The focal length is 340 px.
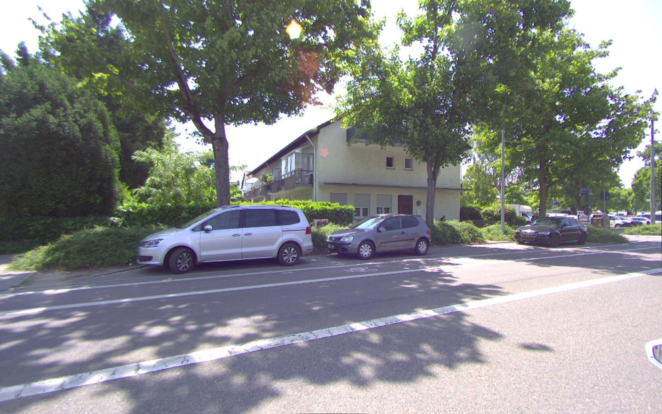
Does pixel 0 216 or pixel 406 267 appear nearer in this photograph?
pixel 406 267

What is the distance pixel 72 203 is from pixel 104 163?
1.83 metres

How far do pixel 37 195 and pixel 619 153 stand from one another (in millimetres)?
28412

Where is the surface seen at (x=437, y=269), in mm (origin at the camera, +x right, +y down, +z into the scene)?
(2697, 1484, 8778)

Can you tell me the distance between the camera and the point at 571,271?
8319 mm

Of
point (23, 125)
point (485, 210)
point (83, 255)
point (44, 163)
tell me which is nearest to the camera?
point (83, 255)

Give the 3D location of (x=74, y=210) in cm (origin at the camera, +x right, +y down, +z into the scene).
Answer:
(-986, 3, 1294)

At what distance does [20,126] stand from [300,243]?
9.77 metres

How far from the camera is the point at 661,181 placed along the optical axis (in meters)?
31.3

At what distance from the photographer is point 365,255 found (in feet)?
37.1

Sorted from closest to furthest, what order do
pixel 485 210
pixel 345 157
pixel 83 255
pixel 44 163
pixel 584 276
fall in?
pixel 584 276 → pixel 83 255 → pixel 44 163 → pixel 345 157 → pixel 485 210

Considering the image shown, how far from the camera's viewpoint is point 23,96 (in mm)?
11618

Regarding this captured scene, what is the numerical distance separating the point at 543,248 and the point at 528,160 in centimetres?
1312

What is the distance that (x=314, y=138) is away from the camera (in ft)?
75.5

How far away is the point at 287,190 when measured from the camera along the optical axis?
98.9ft

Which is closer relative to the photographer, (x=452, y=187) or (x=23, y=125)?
(x=23, y=125)

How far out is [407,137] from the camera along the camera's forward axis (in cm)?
1589

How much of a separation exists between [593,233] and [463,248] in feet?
39.0

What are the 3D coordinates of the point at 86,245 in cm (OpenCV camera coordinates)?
(-676, 95, 928)

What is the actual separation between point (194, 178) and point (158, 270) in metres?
8.14

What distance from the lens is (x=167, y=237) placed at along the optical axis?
27.5 ft

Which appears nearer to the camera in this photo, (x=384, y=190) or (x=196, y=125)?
(x=196, y=125)

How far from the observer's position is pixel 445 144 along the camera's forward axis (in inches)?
622
